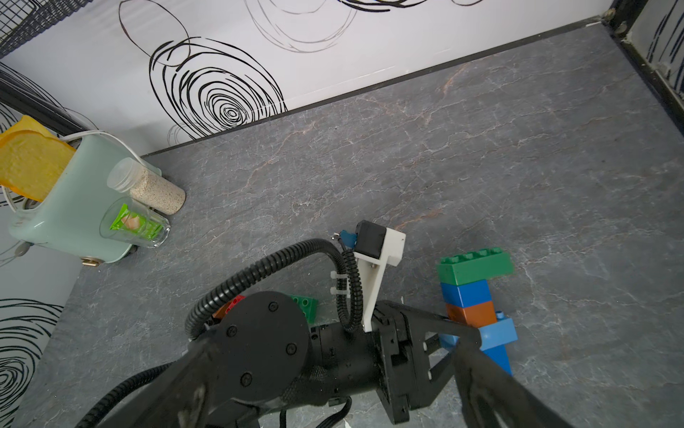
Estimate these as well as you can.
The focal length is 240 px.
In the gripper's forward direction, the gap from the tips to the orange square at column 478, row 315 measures 11 cm.
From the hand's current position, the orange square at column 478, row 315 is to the right.
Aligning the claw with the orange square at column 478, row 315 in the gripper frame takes 14 cm right and 10 cm down.
